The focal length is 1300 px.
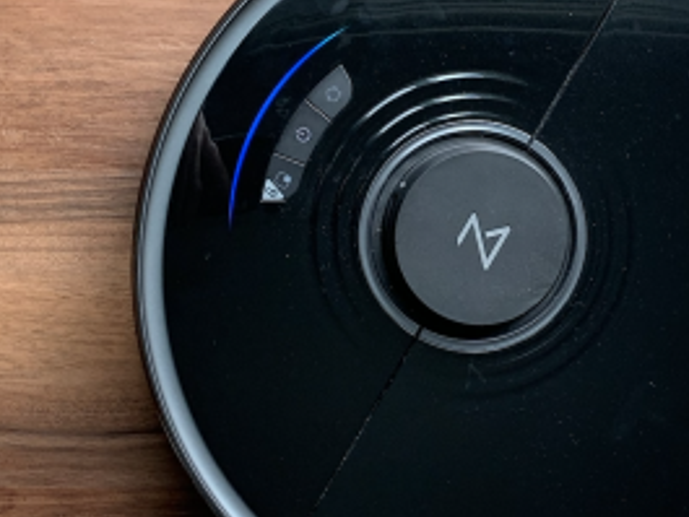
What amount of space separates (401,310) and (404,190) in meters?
0.06

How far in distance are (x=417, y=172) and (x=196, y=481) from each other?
19 centimetres

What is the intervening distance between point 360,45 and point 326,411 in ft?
0.61

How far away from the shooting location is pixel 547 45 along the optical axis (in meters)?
0.66

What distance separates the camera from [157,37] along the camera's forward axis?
72 cm

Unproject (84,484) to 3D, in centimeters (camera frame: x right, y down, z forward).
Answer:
(-14, 12, 73)

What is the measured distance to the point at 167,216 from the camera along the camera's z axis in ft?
2.13

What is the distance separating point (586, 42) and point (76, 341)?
317 millimetres

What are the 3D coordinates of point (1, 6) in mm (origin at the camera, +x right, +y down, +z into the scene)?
(-185, -137, 724)

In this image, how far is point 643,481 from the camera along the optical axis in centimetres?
67

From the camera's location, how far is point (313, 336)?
0.66 m

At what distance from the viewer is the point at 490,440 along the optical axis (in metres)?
0.67

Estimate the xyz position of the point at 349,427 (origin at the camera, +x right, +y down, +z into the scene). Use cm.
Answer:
(0, 9, 66)

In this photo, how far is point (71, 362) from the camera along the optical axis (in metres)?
0.72

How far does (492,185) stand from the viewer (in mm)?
651

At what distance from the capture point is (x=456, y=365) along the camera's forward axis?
0.66 metres

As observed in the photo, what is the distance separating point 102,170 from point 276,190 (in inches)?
4.9

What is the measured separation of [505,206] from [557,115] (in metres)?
0.06
